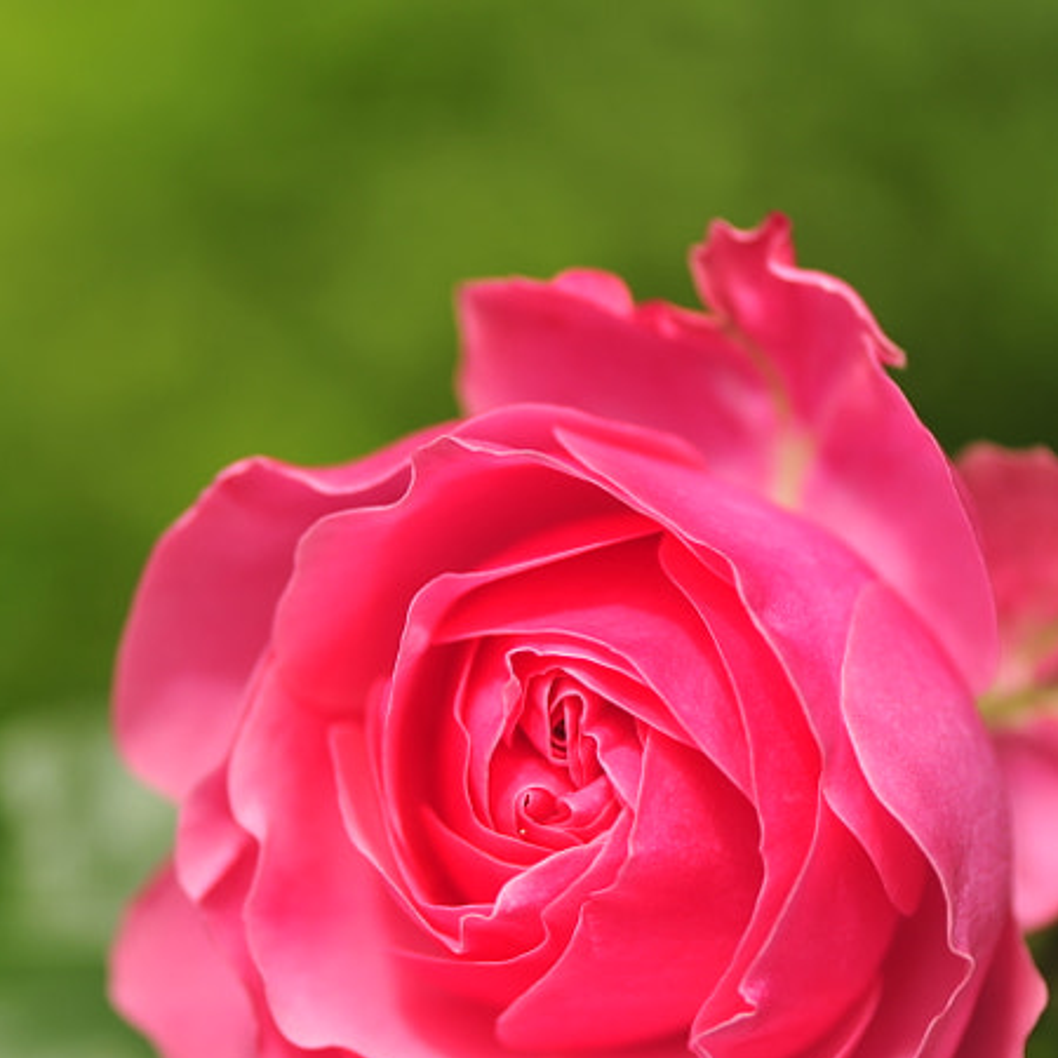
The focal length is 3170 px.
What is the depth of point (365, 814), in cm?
22.7
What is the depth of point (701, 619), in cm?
21.6
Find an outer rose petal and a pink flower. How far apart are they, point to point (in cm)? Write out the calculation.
Outer rose petal: at (753, 405), depth: about 22.8 cm
Pink flower: at (586, 835), depth: about 22.2 cm
Offset in the image plane: about 3.3 cm
Depth offset = 22.8 - 22.2 = 0.6 cm
Straight-line distance = sqrt(offset in the image plane^2 + depth offset^2) = sqrt(3.3^2 + 0.6^2) = 3.4 cm
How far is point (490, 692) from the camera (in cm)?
22.5
